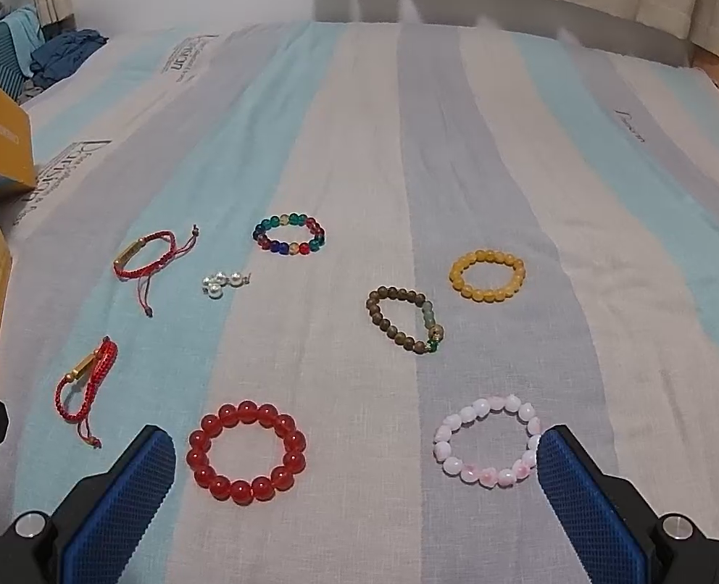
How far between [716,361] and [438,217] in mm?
319

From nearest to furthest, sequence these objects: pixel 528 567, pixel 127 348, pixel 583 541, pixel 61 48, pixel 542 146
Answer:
pixel 583 541 → pixel 528 567 → pixel 127 348 → pixel 542 146 → pixel 61 48

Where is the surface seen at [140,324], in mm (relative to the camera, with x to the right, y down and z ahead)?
(-181, 25, 336)

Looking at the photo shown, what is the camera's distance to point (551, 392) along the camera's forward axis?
11.77 inches

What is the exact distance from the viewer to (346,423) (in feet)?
0.927

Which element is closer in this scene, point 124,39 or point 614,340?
point 614,340

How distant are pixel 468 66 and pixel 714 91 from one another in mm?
804

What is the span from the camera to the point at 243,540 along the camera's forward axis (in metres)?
0.224

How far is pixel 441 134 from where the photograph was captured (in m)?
0.626

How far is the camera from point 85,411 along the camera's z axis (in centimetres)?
27.5

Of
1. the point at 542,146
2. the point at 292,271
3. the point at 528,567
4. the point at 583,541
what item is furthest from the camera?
the point at 542,146

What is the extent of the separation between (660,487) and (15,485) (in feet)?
1.503

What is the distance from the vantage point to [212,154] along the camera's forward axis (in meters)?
0.567

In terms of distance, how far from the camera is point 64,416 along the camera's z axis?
0.872 ft

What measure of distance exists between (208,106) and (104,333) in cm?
53.6

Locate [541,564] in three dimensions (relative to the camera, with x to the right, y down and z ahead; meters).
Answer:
(0.107, 0.160, 0.211)

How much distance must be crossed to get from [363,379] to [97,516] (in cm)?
24.7

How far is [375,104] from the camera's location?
0.711 m

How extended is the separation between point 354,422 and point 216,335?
0.129 meters

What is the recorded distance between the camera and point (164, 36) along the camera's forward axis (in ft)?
3.411

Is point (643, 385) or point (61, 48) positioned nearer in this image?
point (643, 385)

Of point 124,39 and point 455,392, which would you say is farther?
point 124,39

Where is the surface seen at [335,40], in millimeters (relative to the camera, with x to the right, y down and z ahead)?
(-61, -629, 985)
